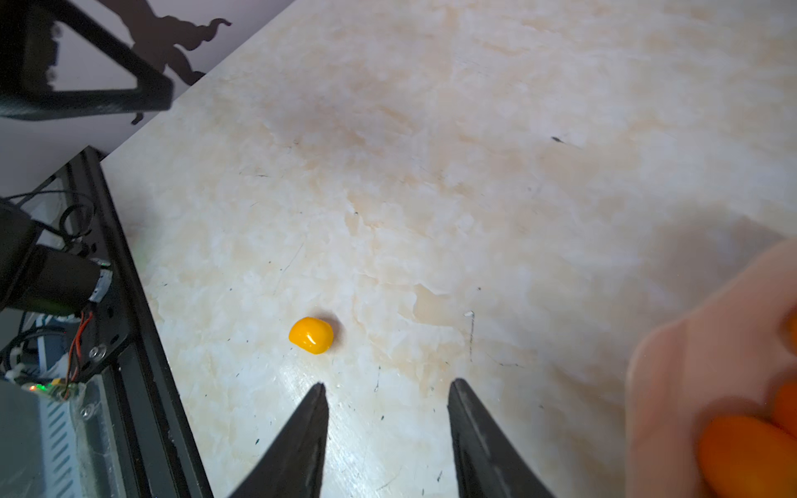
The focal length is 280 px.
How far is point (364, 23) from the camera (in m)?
0.445
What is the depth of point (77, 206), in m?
0.422
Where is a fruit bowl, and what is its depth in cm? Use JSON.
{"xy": [710, 367], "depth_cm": 15.6}
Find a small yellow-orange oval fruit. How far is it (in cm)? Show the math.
Location: (311, 333)
Edges: (294, 325), (331, 344)
Span in pixels = √((331 − 294)² + (344 − 325)²) = 42 px
Actual span ≈ 3.6 cm
Depth = focal length × actual span / span in pixels = 280 × 3.6 / 42 = 24.0 cm
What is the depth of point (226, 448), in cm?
23.1
